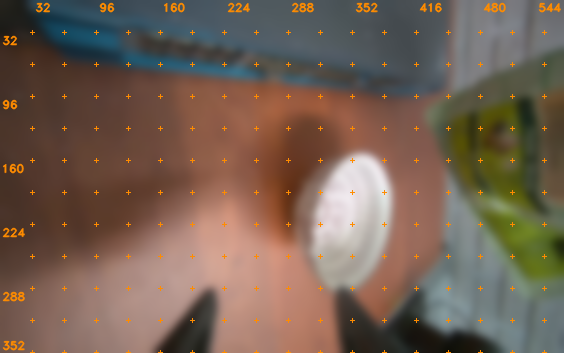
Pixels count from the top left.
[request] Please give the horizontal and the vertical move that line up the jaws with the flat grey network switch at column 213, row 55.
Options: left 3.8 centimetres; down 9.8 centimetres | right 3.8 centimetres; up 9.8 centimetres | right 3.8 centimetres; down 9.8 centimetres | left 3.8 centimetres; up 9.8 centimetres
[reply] left 3.8 centimetres; up 9.8 centimetres
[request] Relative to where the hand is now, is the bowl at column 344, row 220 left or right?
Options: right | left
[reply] right
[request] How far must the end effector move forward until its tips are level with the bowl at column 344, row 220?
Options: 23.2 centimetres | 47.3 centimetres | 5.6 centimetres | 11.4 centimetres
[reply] 11.4 centimetres
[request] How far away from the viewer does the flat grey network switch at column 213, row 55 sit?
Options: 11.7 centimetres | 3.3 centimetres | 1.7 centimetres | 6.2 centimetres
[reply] 11.7 centimetres
